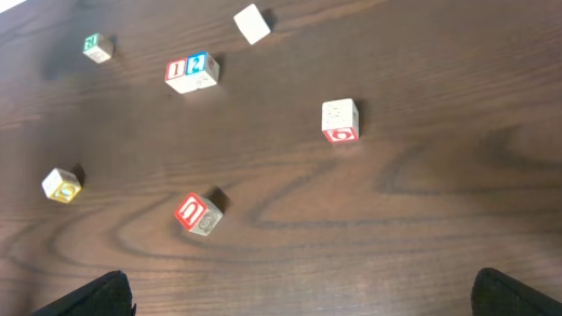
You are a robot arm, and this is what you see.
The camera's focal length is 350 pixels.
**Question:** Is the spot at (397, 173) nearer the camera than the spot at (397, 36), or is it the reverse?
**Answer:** the spot at (397, 173)

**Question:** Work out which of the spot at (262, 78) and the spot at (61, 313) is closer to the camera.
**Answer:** the spot at (61, 313)

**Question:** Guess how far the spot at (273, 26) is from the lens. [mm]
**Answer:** roughly 451 millimetres

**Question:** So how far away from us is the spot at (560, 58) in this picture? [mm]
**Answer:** roughly 294 millimetres

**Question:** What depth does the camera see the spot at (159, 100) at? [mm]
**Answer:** roughly 486 millimetres

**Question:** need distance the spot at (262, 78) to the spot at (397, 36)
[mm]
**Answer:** roughly 160 millimetres

